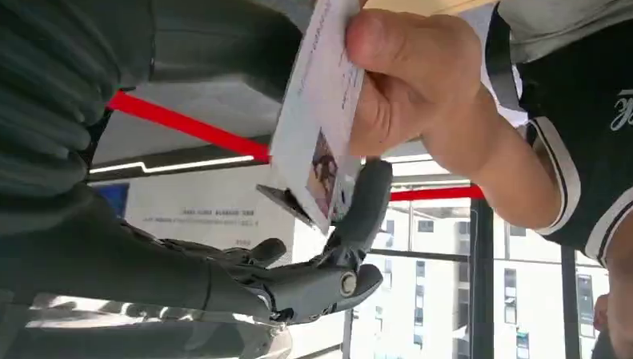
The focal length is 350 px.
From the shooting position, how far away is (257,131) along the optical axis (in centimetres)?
364.7

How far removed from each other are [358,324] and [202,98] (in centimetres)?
289.3

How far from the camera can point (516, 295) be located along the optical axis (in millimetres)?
3142

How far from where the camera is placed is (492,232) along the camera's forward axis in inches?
124.19

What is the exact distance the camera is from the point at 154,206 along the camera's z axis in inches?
176.49

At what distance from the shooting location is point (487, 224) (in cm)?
318.1

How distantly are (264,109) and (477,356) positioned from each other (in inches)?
114.45

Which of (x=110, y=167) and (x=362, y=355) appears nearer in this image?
(x=362, y=355)

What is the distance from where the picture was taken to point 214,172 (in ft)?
13.482

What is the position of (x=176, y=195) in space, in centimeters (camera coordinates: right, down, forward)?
(-173.6, 20.6, 432.1)

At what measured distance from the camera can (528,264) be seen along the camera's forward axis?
10.362ft

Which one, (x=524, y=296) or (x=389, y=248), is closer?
(x=524, y=296)

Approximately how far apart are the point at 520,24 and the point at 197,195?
3934 millimetres

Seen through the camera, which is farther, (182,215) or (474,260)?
(182,215)

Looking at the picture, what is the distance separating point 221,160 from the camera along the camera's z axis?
4153 mm

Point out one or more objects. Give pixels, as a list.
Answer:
- white printed card (318, 118)

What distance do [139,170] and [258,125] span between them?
8.007ft

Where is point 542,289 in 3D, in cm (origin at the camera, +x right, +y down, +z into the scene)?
(204.5, 99.8, 306.0)
